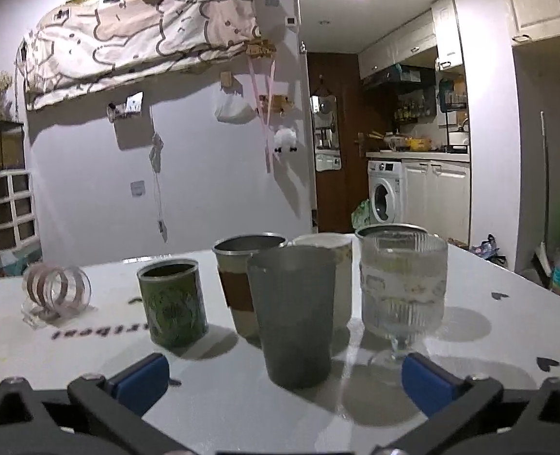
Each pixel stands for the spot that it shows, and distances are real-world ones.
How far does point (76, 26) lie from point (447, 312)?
152.0cm

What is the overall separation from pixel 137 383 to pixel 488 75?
6.679 feet

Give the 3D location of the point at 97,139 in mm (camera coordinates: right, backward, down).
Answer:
(-686, -1217, -348)

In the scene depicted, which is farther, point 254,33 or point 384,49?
point 384,49

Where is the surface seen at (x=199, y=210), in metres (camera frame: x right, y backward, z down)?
(-0.303, -1.332, -0.068)

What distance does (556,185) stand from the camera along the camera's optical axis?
1462 mm

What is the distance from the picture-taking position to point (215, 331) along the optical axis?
16.01 inches

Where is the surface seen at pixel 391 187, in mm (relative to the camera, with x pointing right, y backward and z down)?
(920, -2892, -344)

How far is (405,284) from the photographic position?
248mm

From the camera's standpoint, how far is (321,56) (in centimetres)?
326.5

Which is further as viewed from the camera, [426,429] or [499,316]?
[499,316]

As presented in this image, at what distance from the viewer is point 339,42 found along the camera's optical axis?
9.793ft

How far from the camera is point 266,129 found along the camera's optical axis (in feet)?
4.278

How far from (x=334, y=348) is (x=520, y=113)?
5.398 ft

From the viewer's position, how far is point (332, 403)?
0.860 ft

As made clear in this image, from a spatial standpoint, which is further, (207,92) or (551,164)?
(551,164)

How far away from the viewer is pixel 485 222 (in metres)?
1.772

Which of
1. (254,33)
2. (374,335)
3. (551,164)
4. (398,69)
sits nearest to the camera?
(374,335)

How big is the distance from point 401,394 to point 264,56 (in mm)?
1255

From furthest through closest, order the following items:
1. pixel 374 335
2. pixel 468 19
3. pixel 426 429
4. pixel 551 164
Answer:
pixel 468 19 > pixel 551 164 > pixel 374 335 > pixel 426 429

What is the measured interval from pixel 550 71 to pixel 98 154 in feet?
7.043

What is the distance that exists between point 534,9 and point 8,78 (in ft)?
7.194

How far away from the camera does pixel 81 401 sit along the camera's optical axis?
2.70 inches
